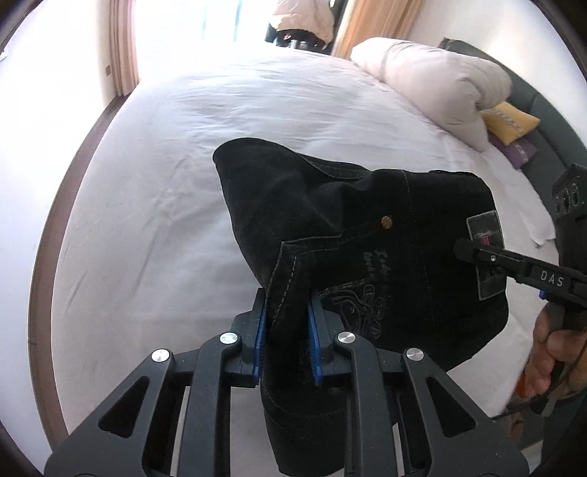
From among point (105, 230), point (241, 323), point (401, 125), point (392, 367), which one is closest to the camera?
point (392, 367)

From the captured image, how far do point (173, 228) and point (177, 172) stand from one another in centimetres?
10.1

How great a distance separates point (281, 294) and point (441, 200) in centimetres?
15.8

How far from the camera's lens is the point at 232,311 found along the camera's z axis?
21.3 centimetres

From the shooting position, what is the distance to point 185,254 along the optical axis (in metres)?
0.233

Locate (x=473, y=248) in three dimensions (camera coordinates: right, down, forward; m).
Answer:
(0.150, 0.009, 0.137)

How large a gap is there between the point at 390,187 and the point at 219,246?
0.190 metres

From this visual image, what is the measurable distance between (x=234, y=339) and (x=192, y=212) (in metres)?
0.225

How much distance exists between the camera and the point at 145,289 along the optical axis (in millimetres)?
198

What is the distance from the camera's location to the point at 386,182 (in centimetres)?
16.3

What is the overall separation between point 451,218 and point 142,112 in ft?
1.909

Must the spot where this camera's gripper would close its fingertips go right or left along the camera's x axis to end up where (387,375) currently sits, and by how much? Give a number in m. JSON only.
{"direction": "right", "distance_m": 0.035}

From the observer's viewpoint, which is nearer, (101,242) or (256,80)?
(101,242)

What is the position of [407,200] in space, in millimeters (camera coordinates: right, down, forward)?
(96, -31, 163)

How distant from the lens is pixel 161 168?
0.290m

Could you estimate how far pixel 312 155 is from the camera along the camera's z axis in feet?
1.272

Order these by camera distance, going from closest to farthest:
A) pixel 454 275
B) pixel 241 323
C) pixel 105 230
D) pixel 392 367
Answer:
pixel 392 367 < pixel 241 323 < pixel 454 275 < pixel 105 230

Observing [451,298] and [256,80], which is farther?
[256,80]

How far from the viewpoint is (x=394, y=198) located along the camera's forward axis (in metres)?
0.163

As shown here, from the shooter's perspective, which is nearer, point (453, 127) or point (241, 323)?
point (241, 323)

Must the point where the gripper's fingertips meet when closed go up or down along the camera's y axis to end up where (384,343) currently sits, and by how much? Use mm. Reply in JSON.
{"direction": "down", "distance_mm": 45}

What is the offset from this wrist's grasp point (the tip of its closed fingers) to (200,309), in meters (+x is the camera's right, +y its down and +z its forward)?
(-0.087, 0.037, 0.073)

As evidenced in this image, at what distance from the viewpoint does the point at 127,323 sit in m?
0.173

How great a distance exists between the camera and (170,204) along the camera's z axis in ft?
0.858

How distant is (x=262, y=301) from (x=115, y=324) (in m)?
0.185

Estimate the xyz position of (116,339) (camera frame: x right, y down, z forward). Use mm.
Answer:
(-174, 102, 160)

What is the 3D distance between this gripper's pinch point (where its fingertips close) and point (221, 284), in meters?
0.120
